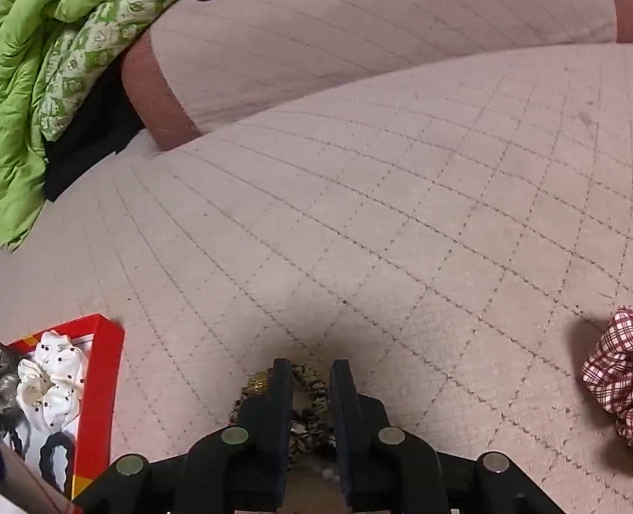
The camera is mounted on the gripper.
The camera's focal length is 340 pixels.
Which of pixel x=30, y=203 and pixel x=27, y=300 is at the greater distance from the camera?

Pixel x=30, y=203

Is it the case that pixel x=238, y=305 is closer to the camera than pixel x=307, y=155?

Yes

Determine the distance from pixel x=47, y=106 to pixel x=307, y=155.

482 millimeters

